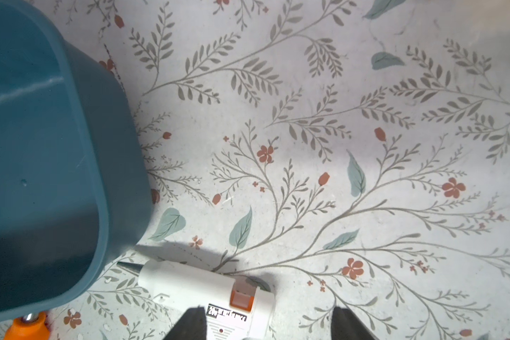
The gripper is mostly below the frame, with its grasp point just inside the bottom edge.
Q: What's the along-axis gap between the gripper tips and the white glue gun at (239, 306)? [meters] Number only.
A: 0.055
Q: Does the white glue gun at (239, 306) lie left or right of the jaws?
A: left
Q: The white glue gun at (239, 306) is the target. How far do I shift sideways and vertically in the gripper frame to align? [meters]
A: left 0.022, down 0.060
